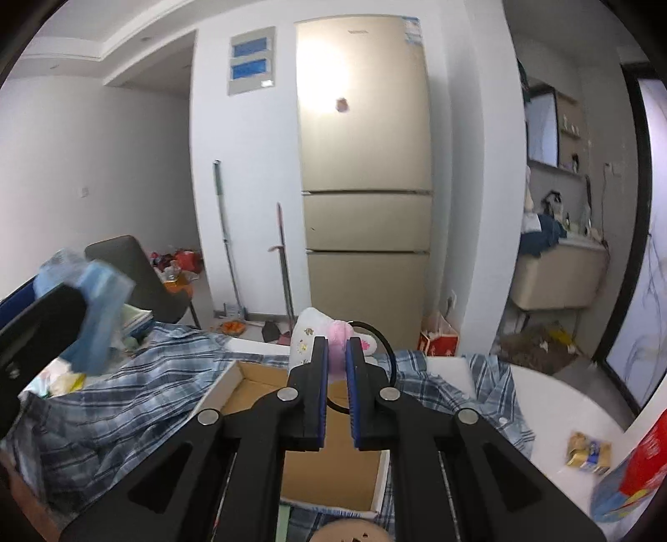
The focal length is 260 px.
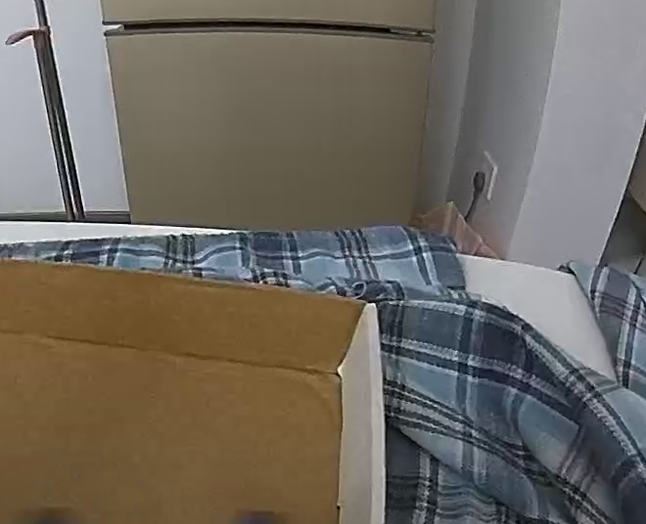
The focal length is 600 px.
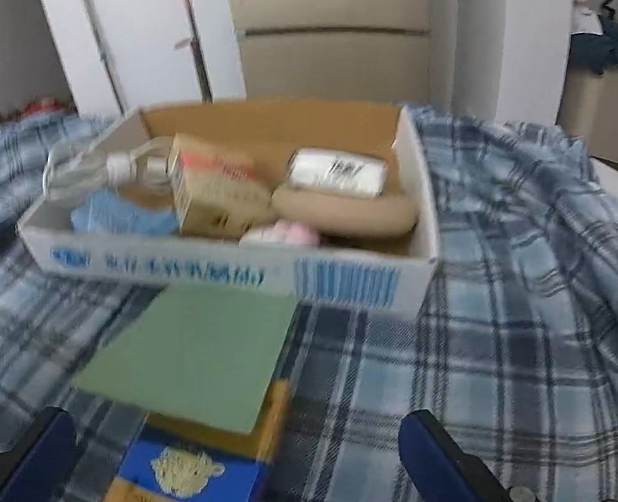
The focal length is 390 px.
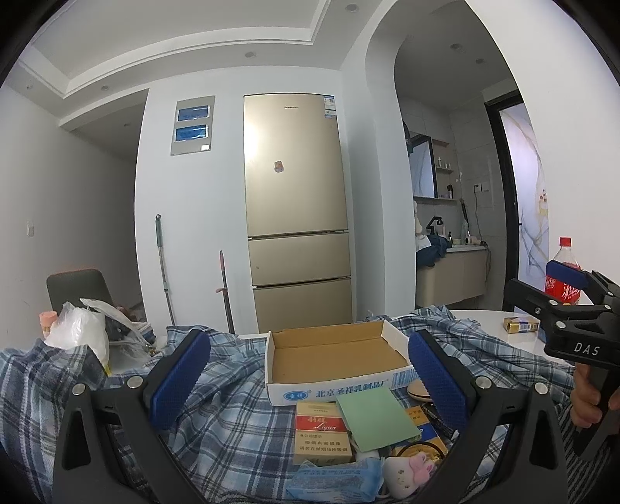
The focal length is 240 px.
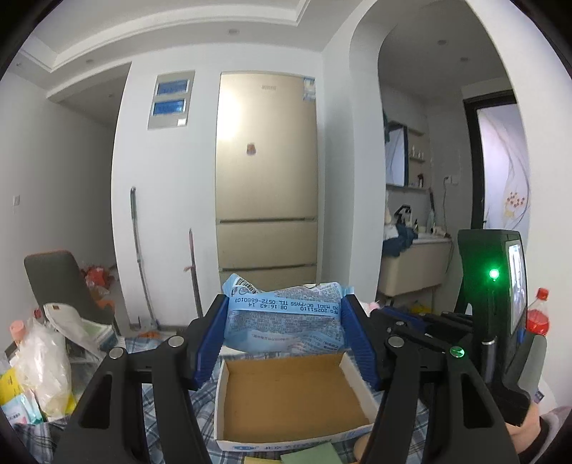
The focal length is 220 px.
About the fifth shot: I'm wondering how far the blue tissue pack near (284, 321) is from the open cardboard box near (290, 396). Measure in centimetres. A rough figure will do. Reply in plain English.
Looks like 31 cm.
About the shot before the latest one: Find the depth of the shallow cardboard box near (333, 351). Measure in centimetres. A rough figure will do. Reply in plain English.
It's about 43 cm away.
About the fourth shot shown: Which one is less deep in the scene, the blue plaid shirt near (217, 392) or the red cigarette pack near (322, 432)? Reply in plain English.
Pretty sure it's the red cigarette pack.
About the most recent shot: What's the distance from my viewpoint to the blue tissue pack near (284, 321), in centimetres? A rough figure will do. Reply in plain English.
I'd estimate 11 cm.
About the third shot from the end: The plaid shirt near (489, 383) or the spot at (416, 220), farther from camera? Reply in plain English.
That would be the spot at (416, 220).
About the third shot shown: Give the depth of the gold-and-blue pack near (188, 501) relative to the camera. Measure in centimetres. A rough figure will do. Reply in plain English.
Approximately 11 cm.
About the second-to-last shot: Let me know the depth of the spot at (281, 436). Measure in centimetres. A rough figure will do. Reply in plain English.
22 cm from the camera.
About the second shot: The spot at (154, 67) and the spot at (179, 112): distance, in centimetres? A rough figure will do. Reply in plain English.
Looks like 9 cm.
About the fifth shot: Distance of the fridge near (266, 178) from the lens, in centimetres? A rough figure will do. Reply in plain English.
Its depth is about 105 cm.
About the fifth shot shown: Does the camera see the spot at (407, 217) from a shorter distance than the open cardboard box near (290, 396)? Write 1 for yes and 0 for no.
0
